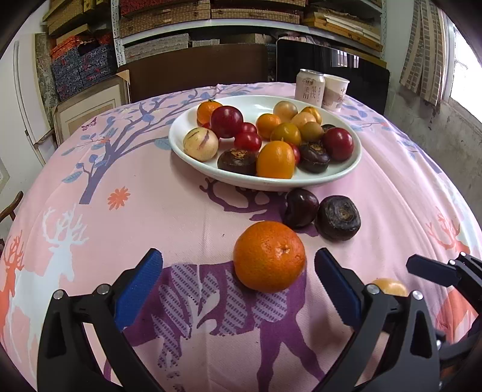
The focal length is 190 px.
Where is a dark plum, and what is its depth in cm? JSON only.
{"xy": [301, 211], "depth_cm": 14.4}
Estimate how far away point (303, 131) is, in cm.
20.8
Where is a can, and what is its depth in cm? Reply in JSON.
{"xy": [310, 87], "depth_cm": 31.9}
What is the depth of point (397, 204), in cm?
16.8
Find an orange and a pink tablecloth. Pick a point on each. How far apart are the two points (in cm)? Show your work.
Orange: at (269, 256), depth: about 10.2 cm
Pink tablecloth: at (169, 210), depth: about 17.0 cm
Offset in the image plane: about 8.7 cm
Depth offset = 17.0 - 10.2 = 6.8 cm
Total distance = sqrt(offset in the image plane^2 + depth offset^2) = sqrt(8.7^2 + 6.8^2) = 11.0 cm
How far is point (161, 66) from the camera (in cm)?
79.2
